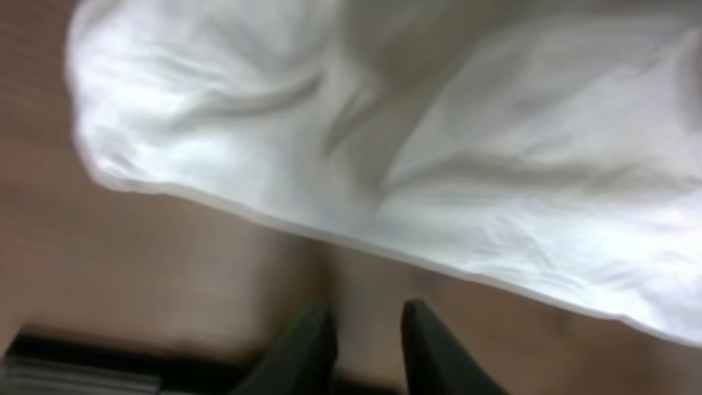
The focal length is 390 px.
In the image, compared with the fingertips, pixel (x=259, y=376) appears lower.
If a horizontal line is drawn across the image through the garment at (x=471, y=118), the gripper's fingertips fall below it.
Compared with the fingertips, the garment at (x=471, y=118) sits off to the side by 4.6 centimetres to the right.
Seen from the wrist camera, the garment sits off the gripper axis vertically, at 2.1 centimetres up.
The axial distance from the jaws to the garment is 9.6 centimetres.
